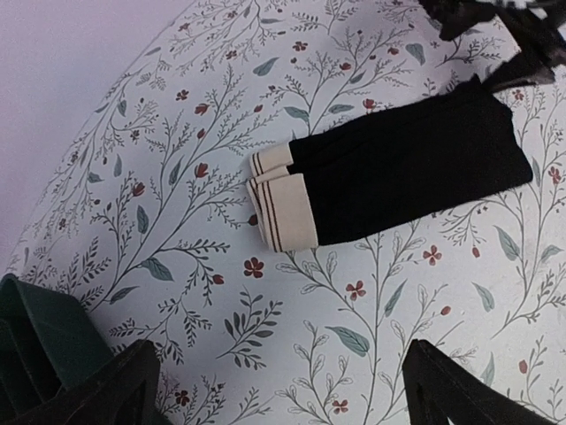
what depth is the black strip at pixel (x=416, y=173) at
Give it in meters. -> 0.221 m.
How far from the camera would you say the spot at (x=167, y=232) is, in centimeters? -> 26.0 cm.
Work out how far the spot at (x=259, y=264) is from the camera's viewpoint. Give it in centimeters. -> 23.0 cm.
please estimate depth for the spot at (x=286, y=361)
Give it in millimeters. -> 201 mm.
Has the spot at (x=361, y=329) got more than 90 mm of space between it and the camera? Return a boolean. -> True
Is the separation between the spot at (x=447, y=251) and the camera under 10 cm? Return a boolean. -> False
